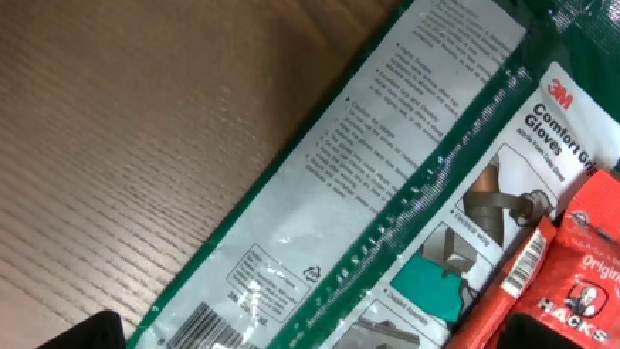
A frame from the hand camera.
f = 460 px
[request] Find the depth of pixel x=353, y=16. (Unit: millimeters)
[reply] 220 millimeters.
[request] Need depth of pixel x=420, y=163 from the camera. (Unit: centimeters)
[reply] 21.2 centimeters.
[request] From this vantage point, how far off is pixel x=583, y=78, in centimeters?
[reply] 21.9 centimeters.
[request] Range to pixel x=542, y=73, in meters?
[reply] 0.216 meters.
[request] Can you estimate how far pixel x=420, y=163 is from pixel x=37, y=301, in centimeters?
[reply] 19.6 centimeters.
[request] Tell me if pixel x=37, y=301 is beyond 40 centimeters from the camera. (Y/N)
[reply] N.
